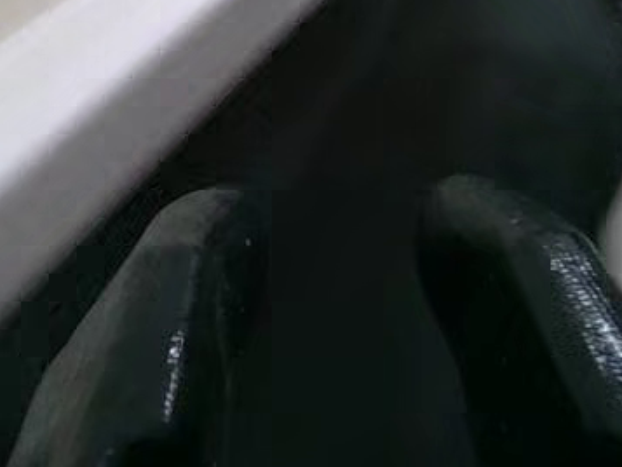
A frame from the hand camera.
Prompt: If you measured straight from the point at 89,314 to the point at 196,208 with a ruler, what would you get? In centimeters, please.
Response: about 2.0 centimeters

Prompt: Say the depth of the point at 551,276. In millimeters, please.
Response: about 70 millimeters

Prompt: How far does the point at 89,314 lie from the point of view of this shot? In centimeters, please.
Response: about 7.2 centimeters

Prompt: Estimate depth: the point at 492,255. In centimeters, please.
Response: about 7.7 centimeters

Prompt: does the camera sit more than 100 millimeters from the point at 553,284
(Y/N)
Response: N

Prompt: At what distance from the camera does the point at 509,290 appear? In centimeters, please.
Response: about 7.3 centimeters

